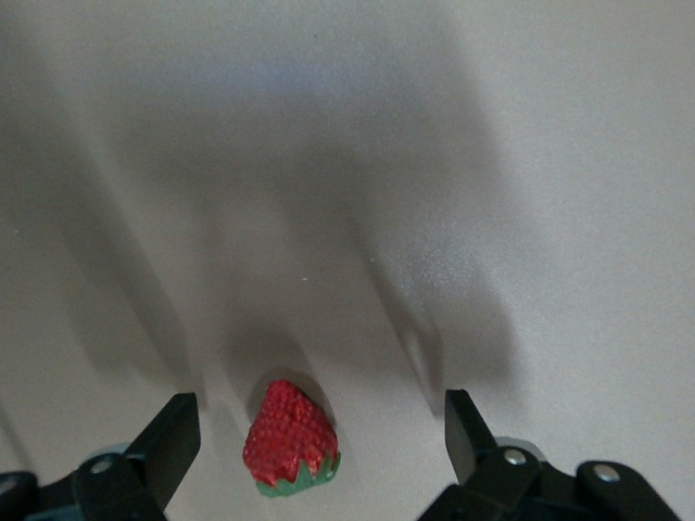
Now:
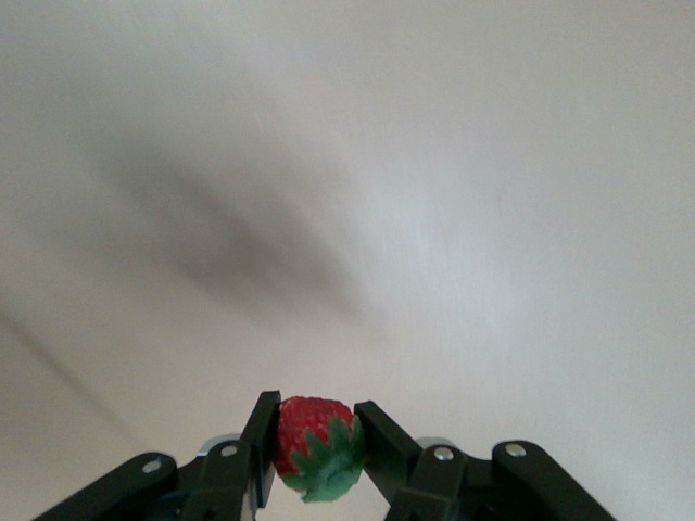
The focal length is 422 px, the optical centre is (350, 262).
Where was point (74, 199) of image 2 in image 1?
out of view
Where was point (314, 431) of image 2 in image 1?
moved
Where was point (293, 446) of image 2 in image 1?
moved
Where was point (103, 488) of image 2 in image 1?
on the gripper
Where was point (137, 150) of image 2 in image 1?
out of view
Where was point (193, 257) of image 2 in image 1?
out of view
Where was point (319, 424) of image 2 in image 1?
moved
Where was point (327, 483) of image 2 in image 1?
moved
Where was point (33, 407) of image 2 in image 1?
out of view
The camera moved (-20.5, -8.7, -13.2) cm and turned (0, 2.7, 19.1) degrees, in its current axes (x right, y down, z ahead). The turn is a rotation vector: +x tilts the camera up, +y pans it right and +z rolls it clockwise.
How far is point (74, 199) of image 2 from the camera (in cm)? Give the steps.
Match in image 1: out of view, so can't triangulate
Estimated depth ~ 23.7 cm
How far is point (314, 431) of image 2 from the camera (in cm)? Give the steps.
Match in image 1: it moved, so can't triangulate
Estimated depth ~ 13.1 cm
